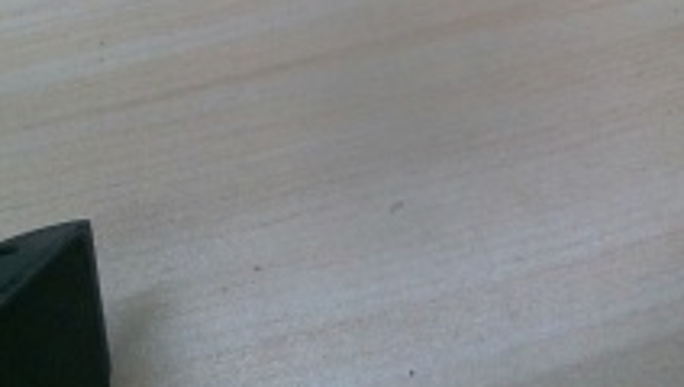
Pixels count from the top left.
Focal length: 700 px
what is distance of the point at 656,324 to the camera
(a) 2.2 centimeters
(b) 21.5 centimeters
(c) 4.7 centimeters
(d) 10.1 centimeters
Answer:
(d) 10.1 centimeters
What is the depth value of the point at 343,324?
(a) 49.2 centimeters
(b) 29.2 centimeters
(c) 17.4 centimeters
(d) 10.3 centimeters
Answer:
(d) 10.3 centimeters
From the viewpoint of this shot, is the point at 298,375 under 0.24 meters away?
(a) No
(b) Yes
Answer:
(b) Yes
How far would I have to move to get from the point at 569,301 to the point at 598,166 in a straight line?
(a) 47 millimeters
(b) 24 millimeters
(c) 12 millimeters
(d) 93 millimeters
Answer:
(b) 24 millimeters
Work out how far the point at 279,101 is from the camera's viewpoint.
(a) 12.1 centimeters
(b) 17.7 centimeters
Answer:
(a) 12.1 centimeters
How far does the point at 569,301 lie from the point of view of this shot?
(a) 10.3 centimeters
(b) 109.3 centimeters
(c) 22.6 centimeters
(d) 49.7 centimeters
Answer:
(a) 10.3 centimeters
